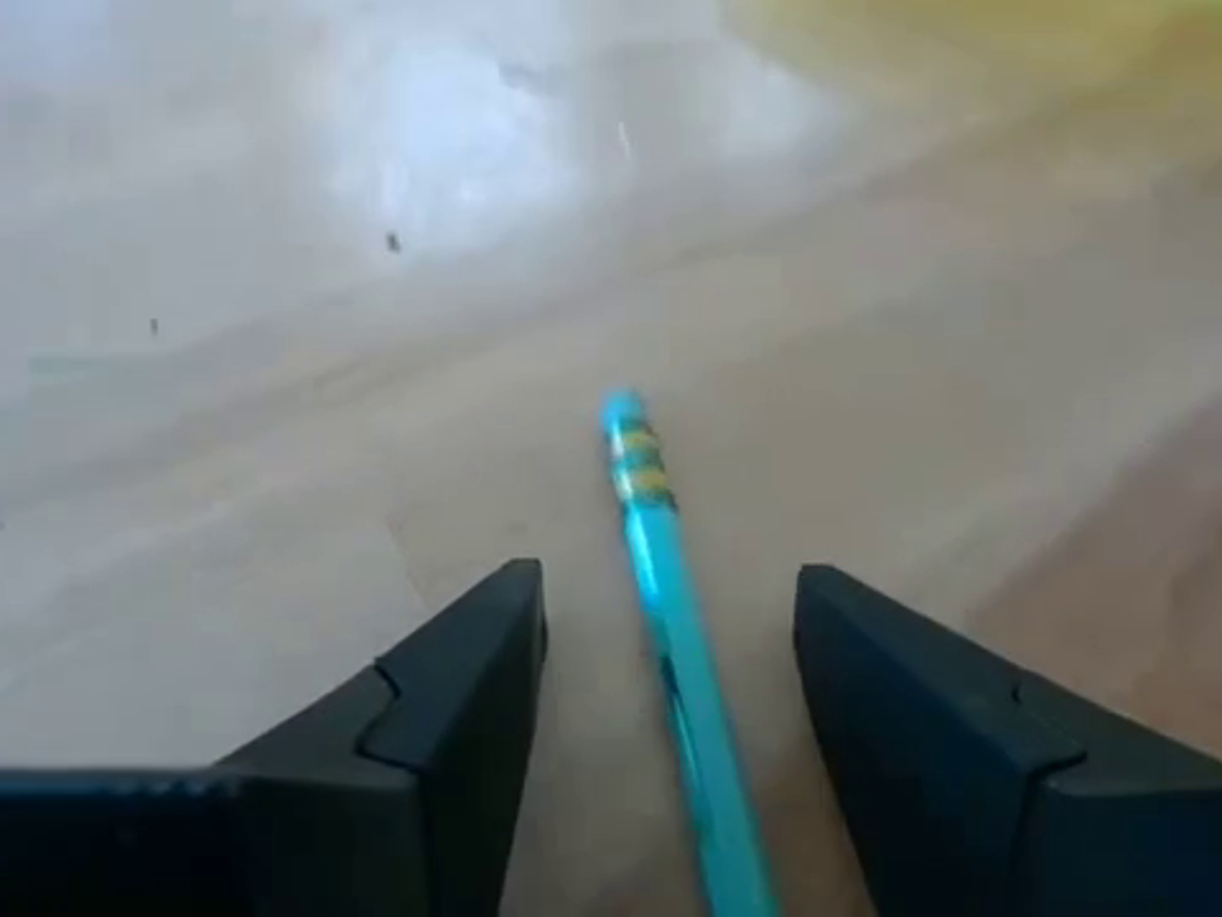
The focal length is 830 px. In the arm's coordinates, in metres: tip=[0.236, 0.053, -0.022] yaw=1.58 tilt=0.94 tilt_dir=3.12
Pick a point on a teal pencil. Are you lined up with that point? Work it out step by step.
Teal pencil: at (650, 510)
Spot straight below the gripper: (679, 609)
Gap right in the image ≈ -0.005 m
Gap up in the image ≈ 0.007 m
Image right, in the arm's axes = (cos(yaw), sin(yaw)) = (cos(1.58), sin(1.58)) = (-0.009, 1.000)
Image up, in the arm's axes = (-sin(yaw), cos(yaw)) = (-1.000, -0.009)
Move = gap right × image right + gap up × image up = -0.005 × (-0.009, 1.000) + 0.007 × (-1.000, -0.009) = (-0.007, -0.005) m
New position = tip + move = (0.236, 0.053) + (-0.007, -0.005) = (0.229, 0.048) m
Length of the move = √((-0.007)² + (-0.005)²) = 0.009 m
Lined up (within 0.02 m)? 0.009 < 0.02, so yes
